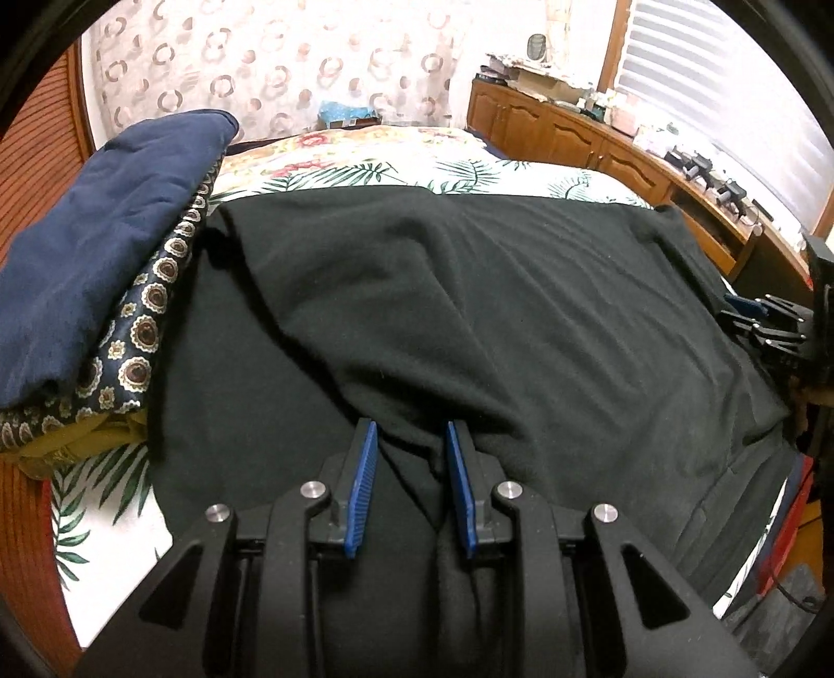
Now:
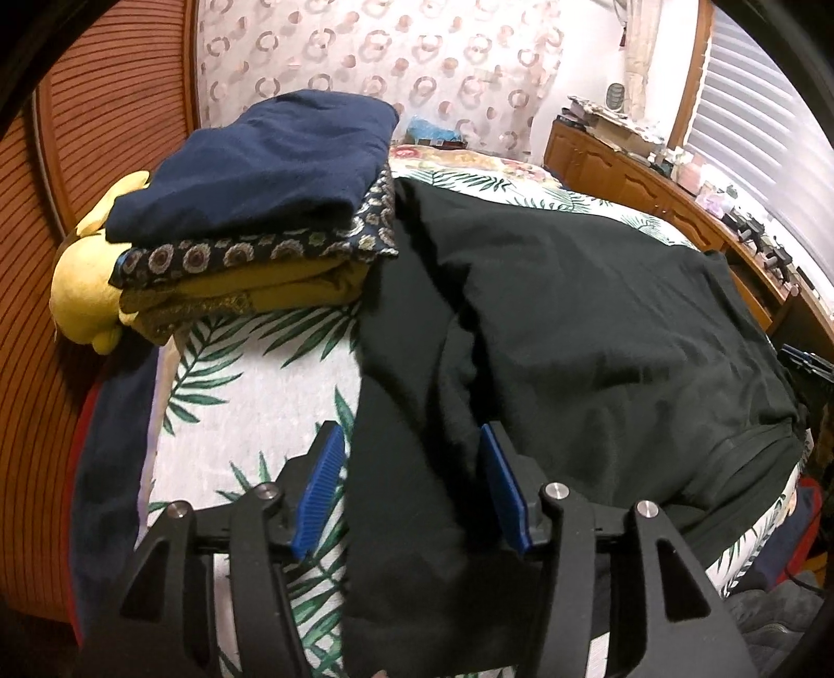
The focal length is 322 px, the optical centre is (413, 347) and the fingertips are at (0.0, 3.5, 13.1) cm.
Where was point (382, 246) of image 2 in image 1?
[123, 397]
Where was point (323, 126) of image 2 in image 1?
[123, 183]
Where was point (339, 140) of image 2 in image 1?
[126, 203]
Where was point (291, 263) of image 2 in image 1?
[69, 425]
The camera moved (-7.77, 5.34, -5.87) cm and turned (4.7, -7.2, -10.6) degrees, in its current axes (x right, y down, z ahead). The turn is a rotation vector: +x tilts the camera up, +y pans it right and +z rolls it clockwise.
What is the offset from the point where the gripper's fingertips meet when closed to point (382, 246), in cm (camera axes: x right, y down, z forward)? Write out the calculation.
Same point in image 1: (123, 397)
Lens distortion: too large to triangulate
Depth by eye ≈ 14.6 cm
Right of the camera ≈ -1.5 cm
Down from the camera ≈ -4.7 cm
From the fingertips = (right, down, depth) - fingertips = (-1.5, -4.7, 14.6) - (0.0, 3.5, 13.1) = (-1.5, -8.2, 1.5) cm
Between the fingers? no
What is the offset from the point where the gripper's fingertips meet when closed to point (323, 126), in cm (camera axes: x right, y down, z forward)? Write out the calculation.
Same point in image 1: (123, 183)
Lens distortion: too large to triangulate
Depth by eye ≈ 21.3 cm
Right of the camera ≈ -7.5 cm
Down from the camera ≈ -18.2 cm
From the fingertips = (right, down, depth) - fingertips = (-7.5, -18.2, 21.3) - (0.0, 3.5, 13.1) = (-7.5, -21.7, 8.2) cm
Between the fingers? no
